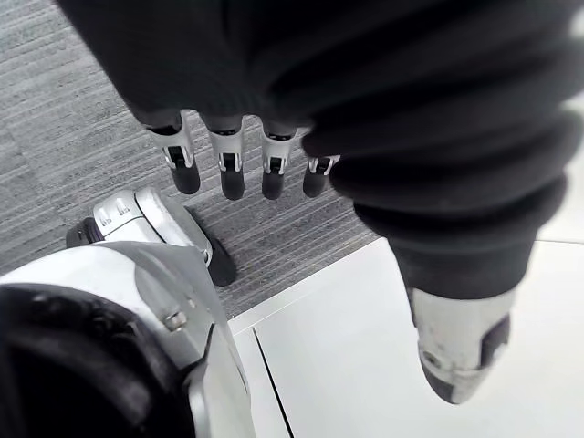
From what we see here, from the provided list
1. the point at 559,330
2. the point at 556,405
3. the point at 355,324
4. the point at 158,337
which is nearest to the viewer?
the point at 158,337

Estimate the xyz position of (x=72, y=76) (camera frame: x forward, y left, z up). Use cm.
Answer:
(47.9, 39.9, 26.2)

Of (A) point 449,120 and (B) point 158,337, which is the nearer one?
(A) point 449,120

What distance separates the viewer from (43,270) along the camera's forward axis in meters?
0.113

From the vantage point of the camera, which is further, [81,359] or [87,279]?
[87,279]

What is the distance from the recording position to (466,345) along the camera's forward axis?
8.9 cm

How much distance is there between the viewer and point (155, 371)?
0.334ft

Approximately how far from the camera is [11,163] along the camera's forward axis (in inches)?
18.50

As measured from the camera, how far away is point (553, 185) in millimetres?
61

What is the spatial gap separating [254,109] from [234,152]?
90 millimetres

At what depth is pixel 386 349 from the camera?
313 millimetres

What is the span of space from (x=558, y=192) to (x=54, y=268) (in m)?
0.172

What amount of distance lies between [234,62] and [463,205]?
62 millimetres

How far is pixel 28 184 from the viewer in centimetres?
47.9

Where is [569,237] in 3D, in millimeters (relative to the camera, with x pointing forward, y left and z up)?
(323, -317, -14)

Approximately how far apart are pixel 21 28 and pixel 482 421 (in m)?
0.815

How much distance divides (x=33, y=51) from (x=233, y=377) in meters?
0.649

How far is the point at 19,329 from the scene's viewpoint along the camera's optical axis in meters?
0.081

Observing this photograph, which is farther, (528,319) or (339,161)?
(528,319)

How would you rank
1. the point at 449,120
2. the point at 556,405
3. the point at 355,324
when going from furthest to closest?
the point at 355,324
the point at 556,405
the point at 449,120

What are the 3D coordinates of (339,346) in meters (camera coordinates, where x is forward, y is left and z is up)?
(0.353, -0.051, -0.154)

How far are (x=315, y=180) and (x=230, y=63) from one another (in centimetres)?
11.8

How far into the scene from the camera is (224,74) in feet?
0.225
